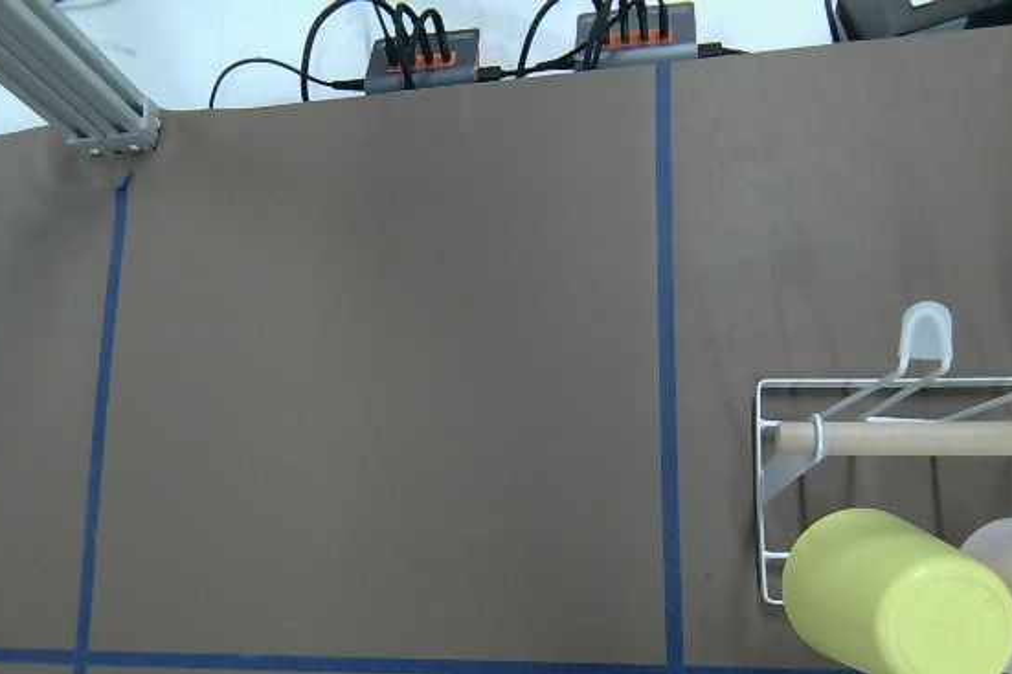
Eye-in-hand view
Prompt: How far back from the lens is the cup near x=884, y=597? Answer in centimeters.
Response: roughly 33.5 centimeters

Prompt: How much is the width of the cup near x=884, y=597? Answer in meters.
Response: roughly 0.063 meters

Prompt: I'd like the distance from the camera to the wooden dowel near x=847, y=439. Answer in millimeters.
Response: roughly 337 millimeters

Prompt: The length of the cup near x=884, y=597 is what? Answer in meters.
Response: roughly 0.100 meters

